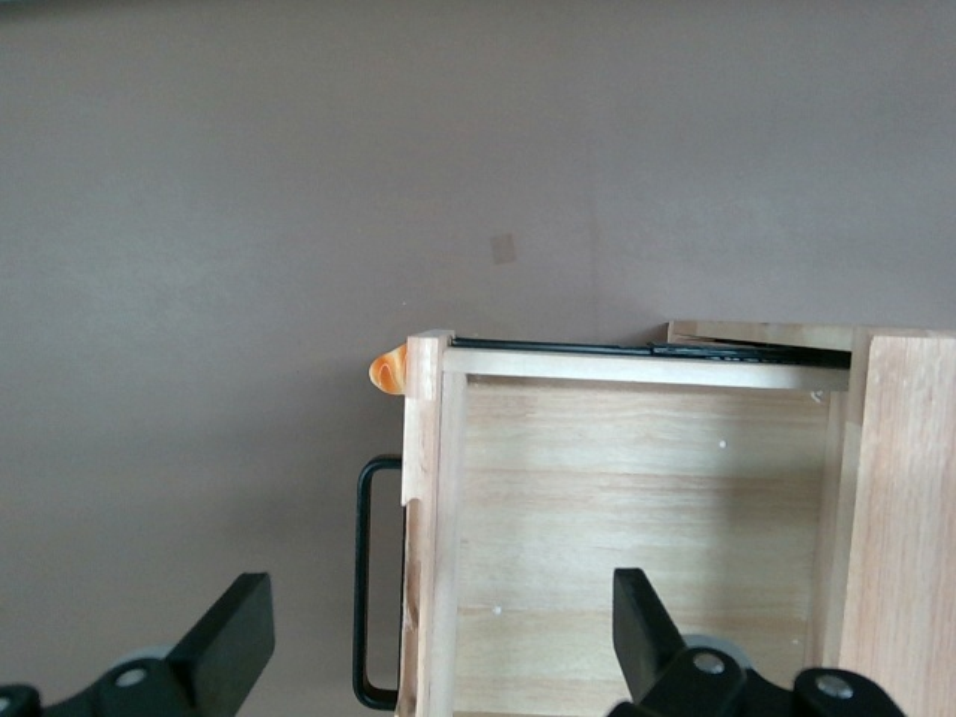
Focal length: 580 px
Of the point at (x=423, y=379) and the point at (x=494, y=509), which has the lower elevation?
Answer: point at (x=494, y=509)
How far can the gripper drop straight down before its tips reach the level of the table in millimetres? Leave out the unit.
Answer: 457
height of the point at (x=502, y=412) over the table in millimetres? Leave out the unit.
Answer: 260
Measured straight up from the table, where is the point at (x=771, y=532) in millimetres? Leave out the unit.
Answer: 259
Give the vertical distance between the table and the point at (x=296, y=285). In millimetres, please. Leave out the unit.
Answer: 0
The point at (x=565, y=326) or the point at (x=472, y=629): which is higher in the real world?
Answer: point at (x=472, y=629)
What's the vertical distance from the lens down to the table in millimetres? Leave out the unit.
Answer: 615
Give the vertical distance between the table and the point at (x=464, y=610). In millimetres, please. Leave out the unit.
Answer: 259
